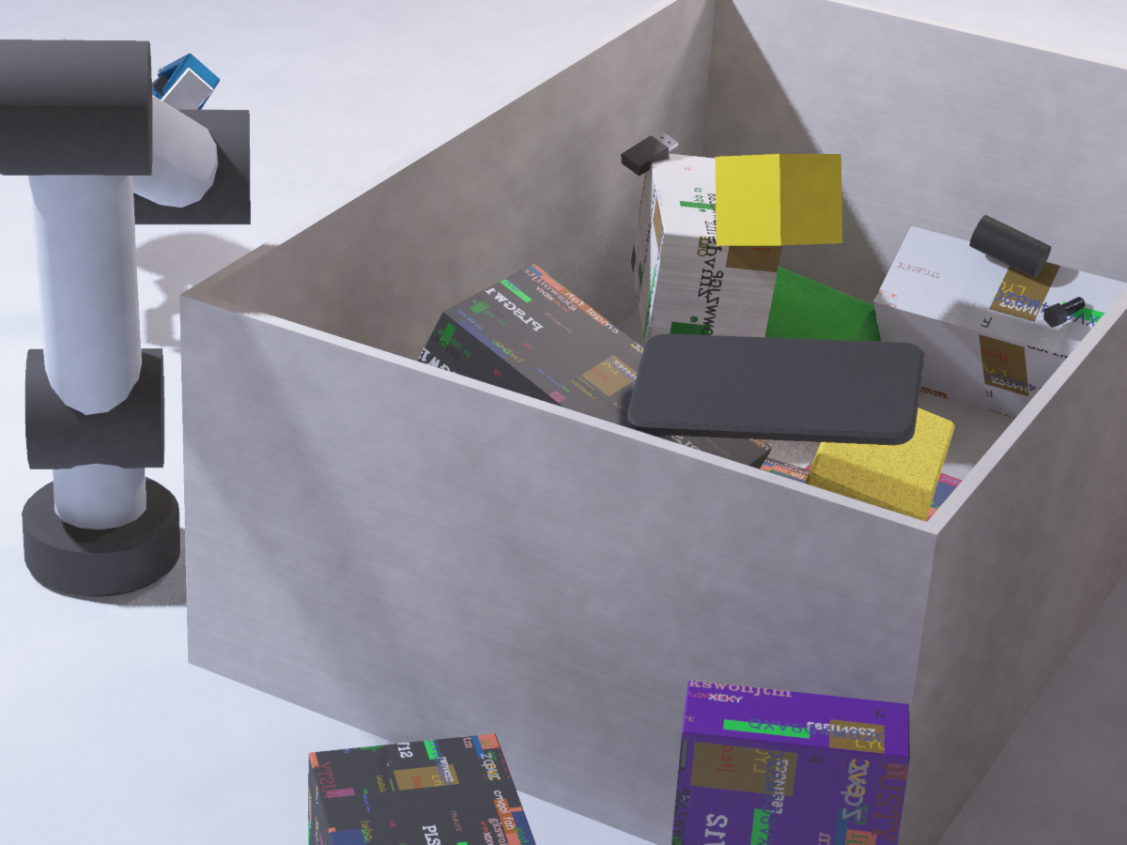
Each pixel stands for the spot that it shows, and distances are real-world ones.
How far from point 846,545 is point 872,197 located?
0.643 m

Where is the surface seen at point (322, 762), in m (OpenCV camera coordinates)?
(-0.112, 0.158, 1.177)

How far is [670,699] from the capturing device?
1.199 meters

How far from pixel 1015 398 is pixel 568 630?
0.506m

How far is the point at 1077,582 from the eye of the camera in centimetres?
137.4

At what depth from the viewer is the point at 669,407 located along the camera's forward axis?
129.8 centimetres

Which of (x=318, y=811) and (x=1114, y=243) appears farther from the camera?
(x=1114, y=243)

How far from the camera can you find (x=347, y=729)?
1.310m

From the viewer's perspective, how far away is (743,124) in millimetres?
1741

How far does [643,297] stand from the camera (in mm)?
1550

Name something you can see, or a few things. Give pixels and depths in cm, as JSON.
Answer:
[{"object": "phone", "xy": [778, 389], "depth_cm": 129.8}, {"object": "box", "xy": [692, 259], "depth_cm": 149.3}]

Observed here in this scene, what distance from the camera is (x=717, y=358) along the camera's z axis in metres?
1.320

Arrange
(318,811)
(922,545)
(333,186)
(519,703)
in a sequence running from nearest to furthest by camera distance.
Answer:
(922,545) → (318,811) → (519,703) → (333,186)

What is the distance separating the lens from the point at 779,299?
1.623 m

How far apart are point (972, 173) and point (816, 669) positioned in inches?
24.06

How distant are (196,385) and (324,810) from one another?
0.240 meters

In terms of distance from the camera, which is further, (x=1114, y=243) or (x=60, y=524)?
(x=1114, y=243)

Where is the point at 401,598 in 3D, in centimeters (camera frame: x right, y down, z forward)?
(-8.1, 8.8, 125.8)
